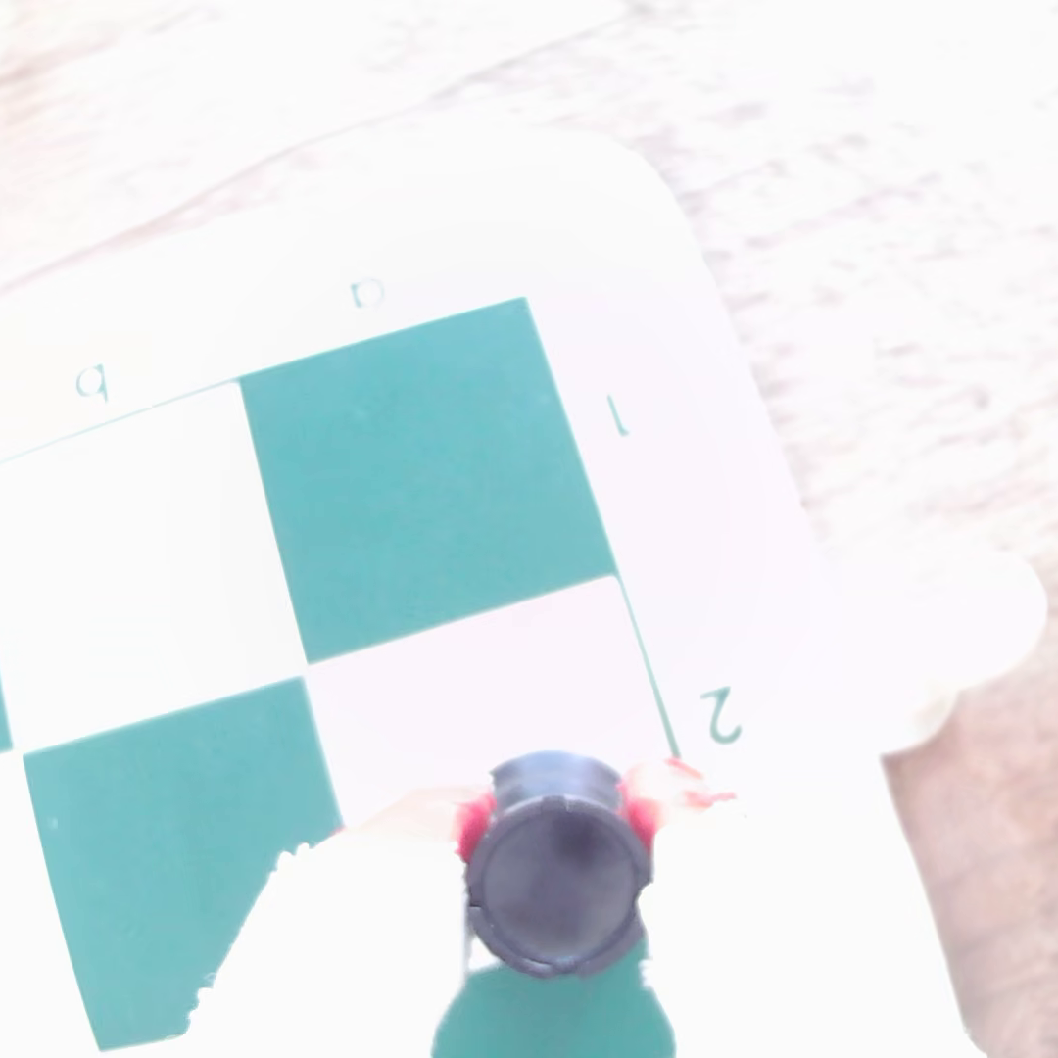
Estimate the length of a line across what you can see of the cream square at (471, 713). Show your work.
Real size ≈ 3.7 cm
Edge pixels: (325, 756), (643, 663)
Size in pixels = √((643 − 325)² + (756 − 663)²) = 331 px
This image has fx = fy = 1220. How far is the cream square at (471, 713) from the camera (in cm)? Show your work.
Depth = focal length × real size ÷ size in pixels = 1220 × 3.7 ÷ 331 = 13.6 cm
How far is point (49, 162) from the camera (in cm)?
15.6
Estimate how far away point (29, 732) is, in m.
0.133
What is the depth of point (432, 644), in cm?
13.6
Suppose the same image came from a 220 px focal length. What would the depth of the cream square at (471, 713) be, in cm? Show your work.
Depth = focal length × real size ÷ size in pixels = 220 × 3.7 ÷ 331 = 2.5 cm
